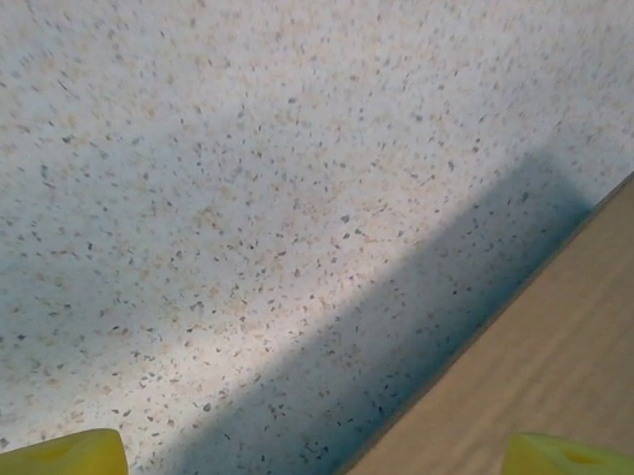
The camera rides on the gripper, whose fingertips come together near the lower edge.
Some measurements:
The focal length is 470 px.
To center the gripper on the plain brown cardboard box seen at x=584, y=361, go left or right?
right

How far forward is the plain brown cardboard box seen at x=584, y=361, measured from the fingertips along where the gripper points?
~77 mm

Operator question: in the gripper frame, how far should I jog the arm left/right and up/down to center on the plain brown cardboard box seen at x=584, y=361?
right: 102 mm, then down: 33 mm

